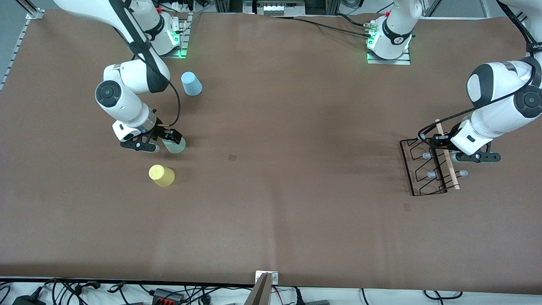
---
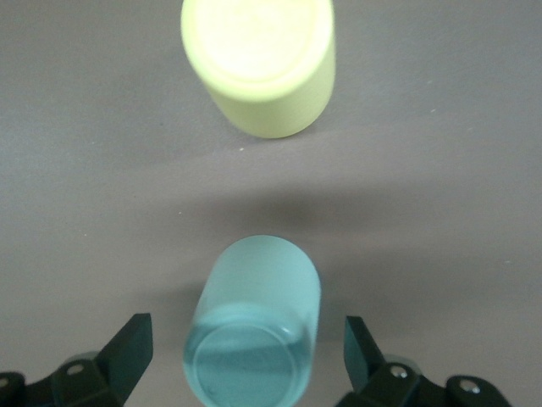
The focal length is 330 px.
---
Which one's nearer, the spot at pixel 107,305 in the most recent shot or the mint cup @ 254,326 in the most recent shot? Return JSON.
{"value": "mint cup @ 254,326 in the most recent shot"}
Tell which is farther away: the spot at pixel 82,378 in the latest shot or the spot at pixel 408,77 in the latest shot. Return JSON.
{"value": "spot at pixel 408,77 in the latest shot"}
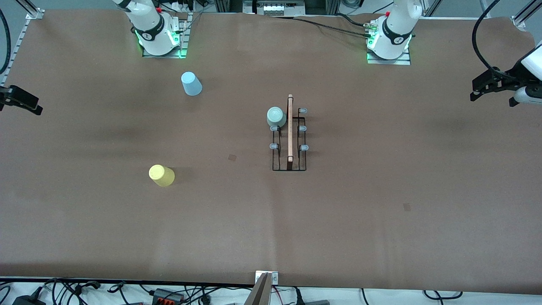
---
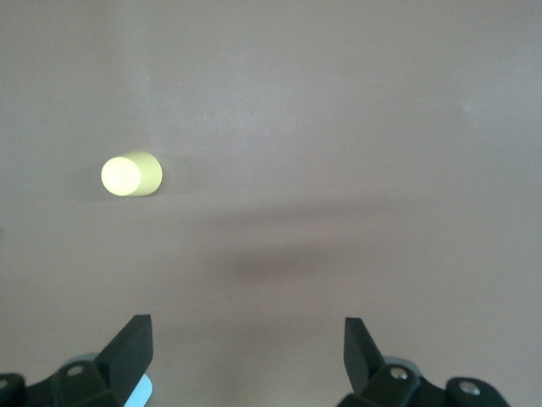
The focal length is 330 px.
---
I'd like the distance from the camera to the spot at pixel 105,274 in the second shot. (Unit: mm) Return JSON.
{"value_mm": 224}
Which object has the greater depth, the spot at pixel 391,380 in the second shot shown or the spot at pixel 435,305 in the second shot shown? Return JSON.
{"value": "spot at pixel 435,305 in the second shot shown"}
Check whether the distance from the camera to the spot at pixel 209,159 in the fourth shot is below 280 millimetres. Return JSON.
{"value": false}
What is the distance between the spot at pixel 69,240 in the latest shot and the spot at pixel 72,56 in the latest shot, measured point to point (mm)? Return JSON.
{"value_mm": 306}
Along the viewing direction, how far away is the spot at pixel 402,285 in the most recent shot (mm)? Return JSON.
{"value_mm": 603}
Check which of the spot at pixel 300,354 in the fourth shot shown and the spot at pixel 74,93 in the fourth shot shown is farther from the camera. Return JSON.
{"value": "spot at pixel 300,354 in the fourth shot shown"}
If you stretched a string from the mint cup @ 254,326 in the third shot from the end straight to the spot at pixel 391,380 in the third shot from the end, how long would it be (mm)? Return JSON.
{"value_mm": 54}
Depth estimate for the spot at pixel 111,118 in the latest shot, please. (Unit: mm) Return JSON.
{"value_mm": 540}
